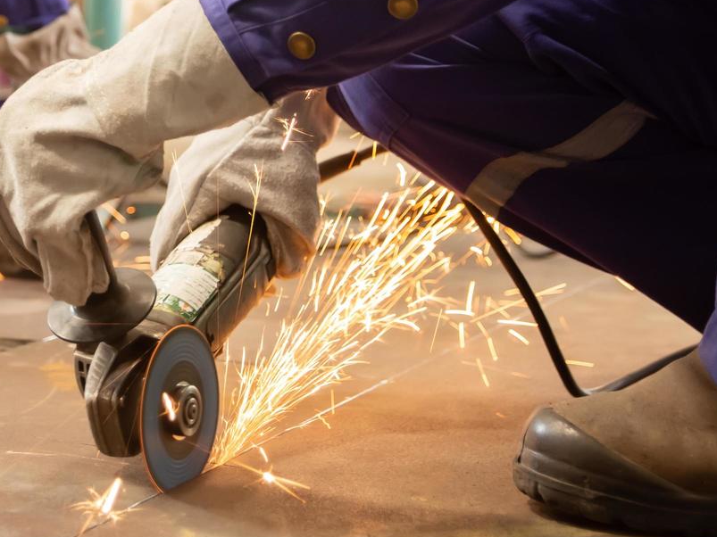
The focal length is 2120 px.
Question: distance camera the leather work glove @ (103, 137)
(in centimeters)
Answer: Around 124.3 cm.

